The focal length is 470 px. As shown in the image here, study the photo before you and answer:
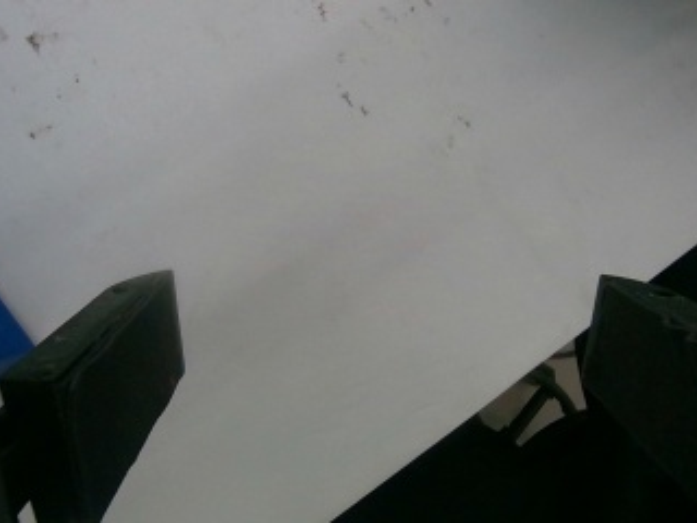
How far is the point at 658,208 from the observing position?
0.840 feet

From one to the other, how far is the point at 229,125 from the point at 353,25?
0.262 feet

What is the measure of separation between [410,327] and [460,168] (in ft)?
0.273

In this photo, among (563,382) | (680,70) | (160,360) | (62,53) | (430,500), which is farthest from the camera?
(563,382)

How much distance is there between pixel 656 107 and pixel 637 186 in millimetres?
45

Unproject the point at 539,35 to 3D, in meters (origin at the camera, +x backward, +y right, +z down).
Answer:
(-0.249, 0.100, -0.118)

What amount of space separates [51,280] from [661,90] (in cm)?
32.2

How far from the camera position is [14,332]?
193 millimetres

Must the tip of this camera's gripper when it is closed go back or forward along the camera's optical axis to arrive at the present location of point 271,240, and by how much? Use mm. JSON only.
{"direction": "forward", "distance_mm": 108}

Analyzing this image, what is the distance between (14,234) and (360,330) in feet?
0.531

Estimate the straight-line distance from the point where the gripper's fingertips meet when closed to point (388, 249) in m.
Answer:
0.119

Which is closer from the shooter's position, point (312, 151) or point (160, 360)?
point (160, 360)

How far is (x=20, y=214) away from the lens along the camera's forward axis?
20.4 cm

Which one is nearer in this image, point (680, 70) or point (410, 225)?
point (410, 225)

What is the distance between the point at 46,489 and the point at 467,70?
0.796ft

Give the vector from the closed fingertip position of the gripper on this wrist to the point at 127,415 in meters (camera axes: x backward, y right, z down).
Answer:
(0.038, -0.042, 0.018)

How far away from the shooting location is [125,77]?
214mm

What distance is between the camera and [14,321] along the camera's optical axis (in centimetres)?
19.8

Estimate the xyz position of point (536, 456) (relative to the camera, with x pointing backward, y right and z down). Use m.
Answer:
(-0.369, 0.146, 0.151)

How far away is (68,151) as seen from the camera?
0.209 meters

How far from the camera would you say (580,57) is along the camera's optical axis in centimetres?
25.3

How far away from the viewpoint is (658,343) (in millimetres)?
76

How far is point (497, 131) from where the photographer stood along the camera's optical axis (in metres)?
0.243

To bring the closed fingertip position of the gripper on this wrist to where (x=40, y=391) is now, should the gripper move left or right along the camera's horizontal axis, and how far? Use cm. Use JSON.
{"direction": "left", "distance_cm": 4.5}

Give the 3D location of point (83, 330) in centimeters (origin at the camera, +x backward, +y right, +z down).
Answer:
(-7.2, -4.1, 1.1)

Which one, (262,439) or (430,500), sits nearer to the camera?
(262,439)

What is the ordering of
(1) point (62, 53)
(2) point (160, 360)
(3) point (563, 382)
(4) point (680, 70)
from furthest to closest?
(3) point (563, 382) > (4) point (680, 70) > (1) point (62, 53) > (2) point (160, 360)
